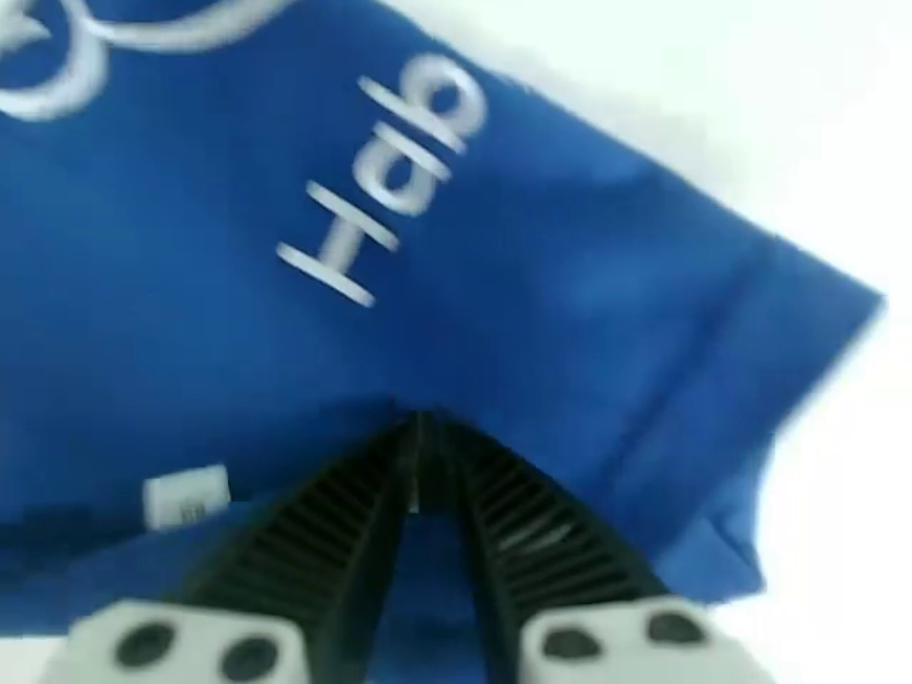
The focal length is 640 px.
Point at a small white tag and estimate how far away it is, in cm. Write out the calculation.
Position in the image: (184, 496)
Endpoints: (143, 508), (229, 487)
Size in the image = √((229 − 143)² + (508 − 487)²) = 89 px
Real size ≈ 1.9 cm
Distance from the camera = focal length × real size / size in the image = 640 × 1.9 / 89 = 13.7 cm
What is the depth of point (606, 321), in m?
0.138
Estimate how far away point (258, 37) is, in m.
0.127
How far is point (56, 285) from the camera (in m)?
0.134
